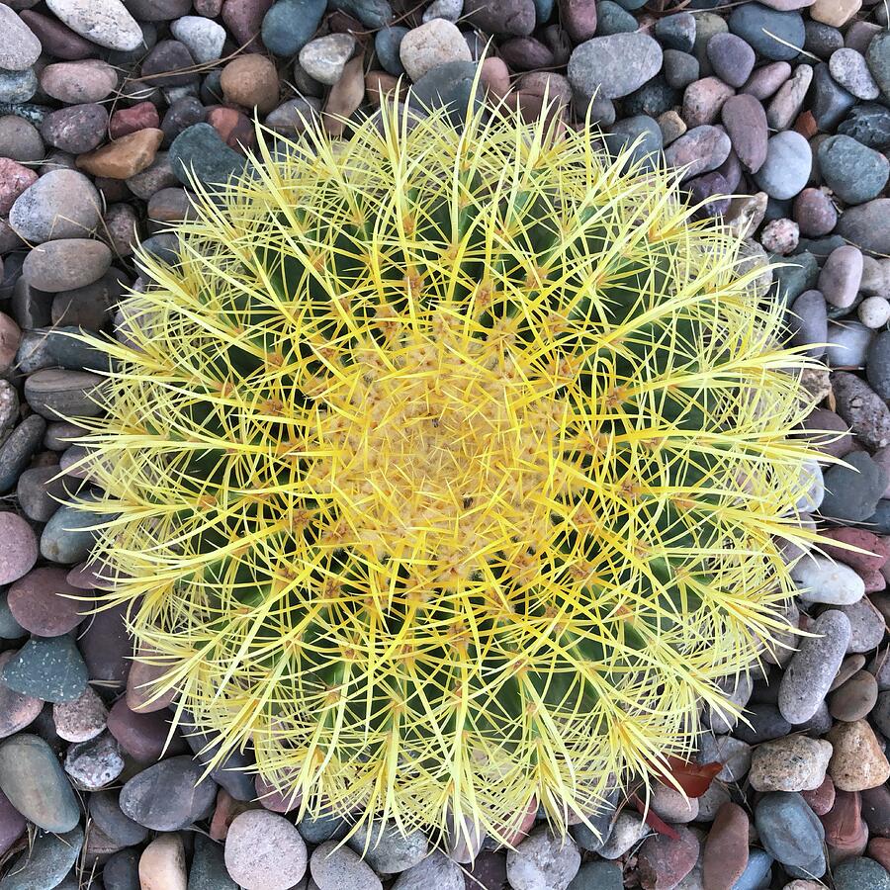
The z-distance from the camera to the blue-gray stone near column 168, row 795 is 708 millimeters.
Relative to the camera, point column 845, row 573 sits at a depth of 742 millimeters.
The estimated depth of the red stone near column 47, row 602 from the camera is 703 millimeters.
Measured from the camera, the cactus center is 532 millimeters away.
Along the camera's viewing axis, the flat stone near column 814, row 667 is 727 millimeters out.
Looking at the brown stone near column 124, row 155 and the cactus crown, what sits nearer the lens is the cactus crown.
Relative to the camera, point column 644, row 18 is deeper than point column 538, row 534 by 272 millimeters.
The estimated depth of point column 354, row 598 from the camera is 516 millimeters.
